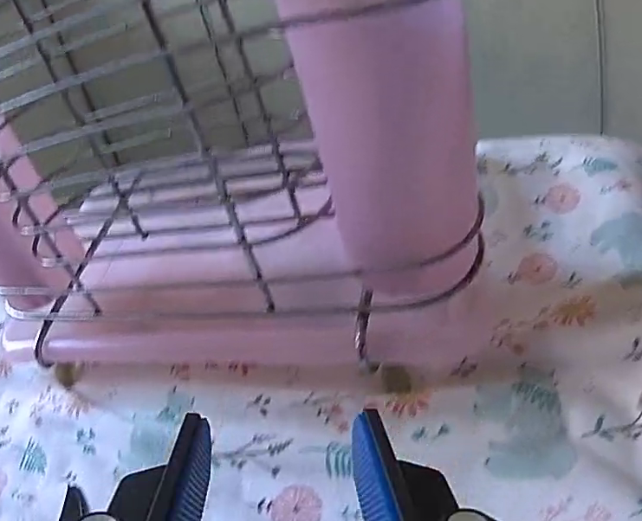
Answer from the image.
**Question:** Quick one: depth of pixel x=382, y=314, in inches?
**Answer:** 8.2 inches

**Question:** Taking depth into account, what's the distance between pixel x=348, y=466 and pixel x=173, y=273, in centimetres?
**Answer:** 11.9 centimetres

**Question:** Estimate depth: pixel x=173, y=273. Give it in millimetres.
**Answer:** 244 millimetres

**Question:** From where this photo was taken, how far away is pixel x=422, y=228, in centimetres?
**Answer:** 18.4 centimetres

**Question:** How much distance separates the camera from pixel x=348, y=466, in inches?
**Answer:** 7.7 inches

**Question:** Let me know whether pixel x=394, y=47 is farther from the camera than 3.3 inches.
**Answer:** yes

